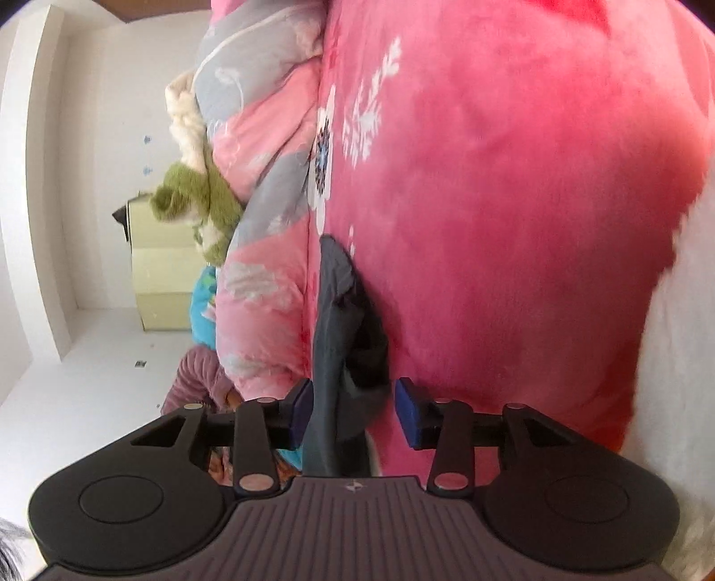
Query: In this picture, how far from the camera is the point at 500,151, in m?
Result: About 0.096 m.
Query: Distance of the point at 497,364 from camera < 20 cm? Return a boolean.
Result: True
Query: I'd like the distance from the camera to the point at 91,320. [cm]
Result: About 227.7 cm.
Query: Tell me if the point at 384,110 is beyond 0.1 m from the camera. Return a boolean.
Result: True
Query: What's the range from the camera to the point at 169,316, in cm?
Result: About 226.3 cm.
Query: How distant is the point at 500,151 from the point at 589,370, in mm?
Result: About 74 mm.
